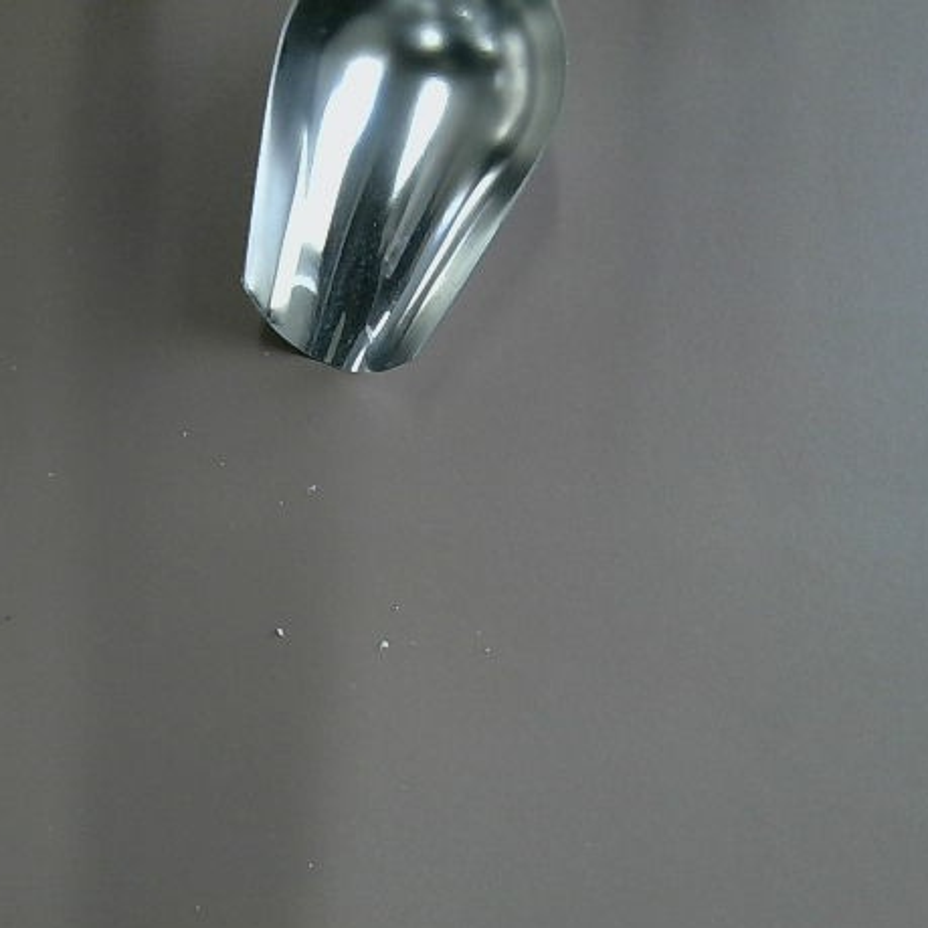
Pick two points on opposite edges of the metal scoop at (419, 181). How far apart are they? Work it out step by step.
Physical size: about 8.8 cm
Endpoints: (261, 158), (516, 195)
Size in the image = sqrt((516 - 261)^2 + (195 - 158)^2) = 258 px
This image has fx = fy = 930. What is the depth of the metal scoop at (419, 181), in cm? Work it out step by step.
Depth = focal length * physical size / size in the image = 930 * 8.8 / 258 = 31.7 cm
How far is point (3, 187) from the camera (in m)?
0.361
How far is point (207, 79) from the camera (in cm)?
35.5
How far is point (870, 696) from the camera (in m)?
0.334
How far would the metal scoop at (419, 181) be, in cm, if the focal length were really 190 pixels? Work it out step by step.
Depth = focal length * physical size / size in the image = 190 * 8.8 / 258 = 6.5 cm
